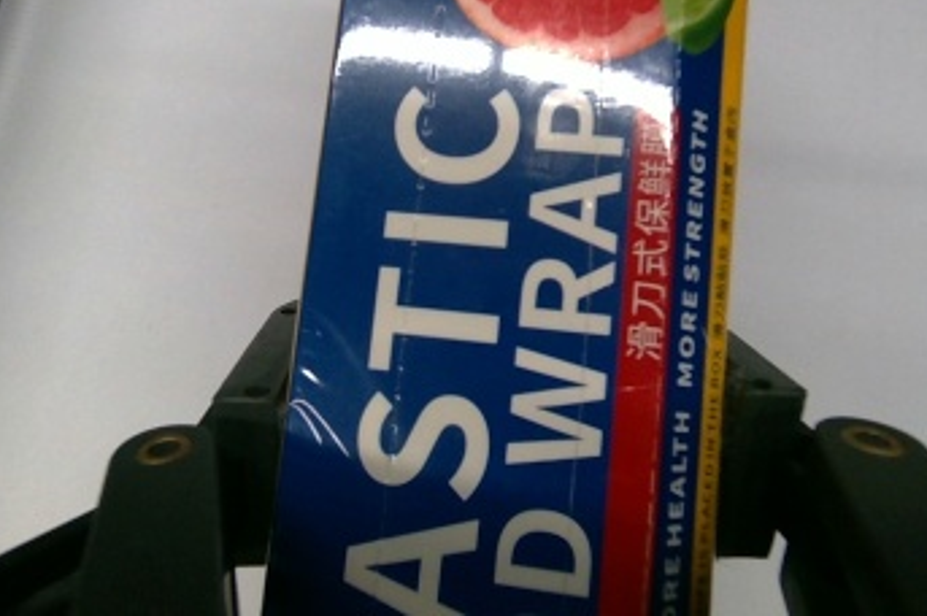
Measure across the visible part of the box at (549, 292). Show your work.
Physical size ≈ 4.8 cm
Opposite edges: (306, 278), (724, 303)
Size in the image = √((724 - 306)² + (303 - 278)²) = 419 px
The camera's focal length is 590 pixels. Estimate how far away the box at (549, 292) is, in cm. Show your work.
Distance = focal length × physical size / size in the image = 590 × 4.8 / 419 = 6.8 cm
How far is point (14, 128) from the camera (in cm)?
22.3
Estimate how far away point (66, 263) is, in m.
0.21
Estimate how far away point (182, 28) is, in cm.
23.1
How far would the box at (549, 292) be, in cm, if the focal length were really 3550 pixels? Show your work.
Distance = focal length × physical size / size in the image = 3550 × 4.8 / 419 = 40.7 cm
